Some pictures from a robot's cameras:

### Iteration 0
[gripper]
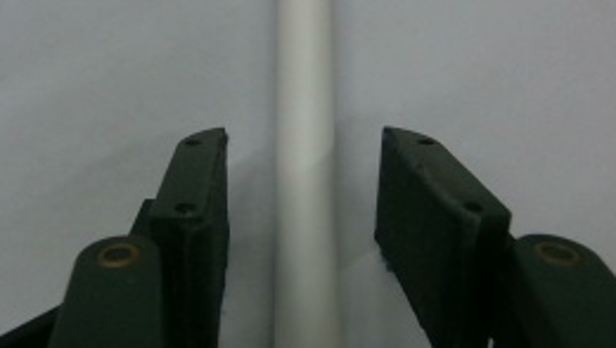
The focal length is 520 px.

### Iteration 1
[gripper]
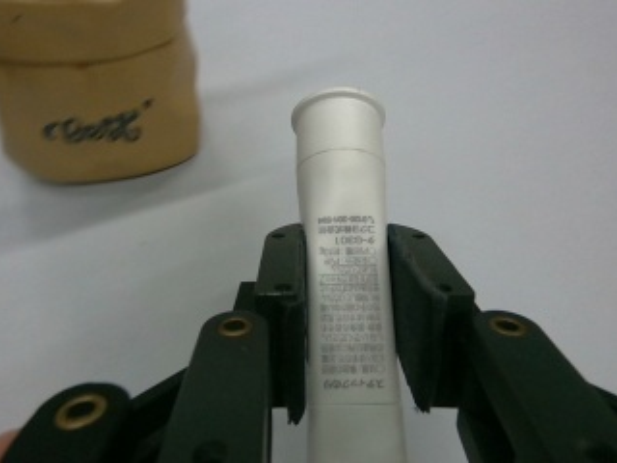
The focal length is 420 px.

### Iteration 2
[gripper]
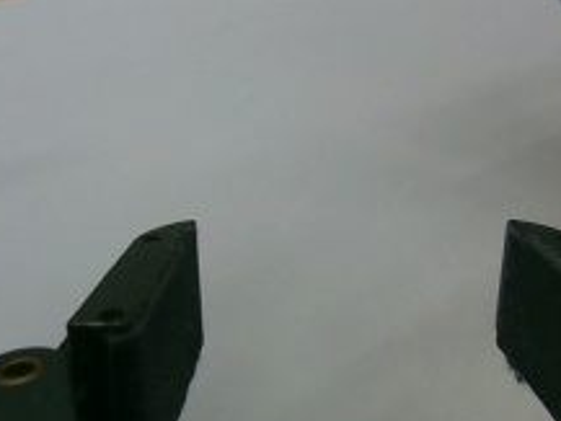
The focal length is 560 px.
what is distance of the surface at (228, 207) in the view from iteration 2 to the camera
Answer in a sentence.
The surface at (228, 207) in the view from iteration 2 appears at a camera distance of 22.7 centimetres.
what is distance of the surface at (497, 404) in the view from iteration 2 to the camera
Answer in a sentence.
The distance between the lens and the surface at (497, 404) in the view from iteration 2 is 16.9 centimetres.
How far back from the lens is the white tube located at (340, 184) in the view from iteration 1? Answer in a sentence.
The white tube located at (340, 184) in the view from iteration 1 lies at roughly 8.9 centimetres from the camera.
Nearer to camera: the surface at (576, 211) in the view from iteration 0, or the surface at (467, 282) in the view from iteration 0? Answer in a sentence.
Comparing how far the surface at (576, 211) in the view from iteration 0 and the surface at (467, 282) in the view from iteration 0 are from the camera, the nearer is the surface at (467, 282) in the view from iteration 0.
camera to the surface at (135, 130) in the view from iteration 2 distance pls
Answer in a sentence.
Looking through the camera, the surface at (135, 130) in the view from iteration 2 is about 26.1 centimetres away.
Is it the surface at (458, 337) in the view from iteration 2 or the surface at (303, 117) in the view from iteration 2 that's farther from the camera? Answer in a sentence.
Of the two, the surface at (458, 337) in the view from iteration 2 and the surface at (303, 117) in the view from iteration 2, the farther is the surface at (303, 117) in the view from iteration 2.
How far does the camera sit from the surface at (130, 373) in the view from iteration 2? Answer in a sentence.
The camera sees the surface at (130, 373) in the view from iteration 2 at a depth of 6.5 centimetres.
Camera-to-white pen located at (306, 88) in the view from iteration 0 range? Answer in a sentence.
The z-distance from the camera to the white pen located at (306, 88) in the view from iteration 0 is 11.4 centimetres.
